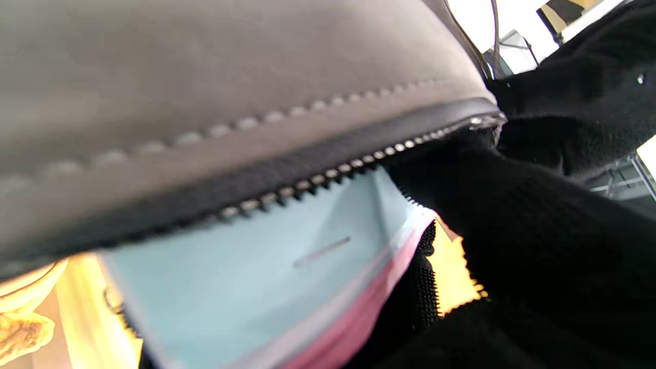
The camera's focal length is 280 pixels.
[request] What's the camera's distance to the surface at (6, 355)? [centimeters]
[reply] About 31.6 cm
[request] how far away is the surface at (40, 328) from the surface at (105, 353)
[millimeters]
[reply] About 82 mm
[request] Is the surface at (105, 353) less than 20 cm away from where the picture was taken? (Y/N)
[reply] N
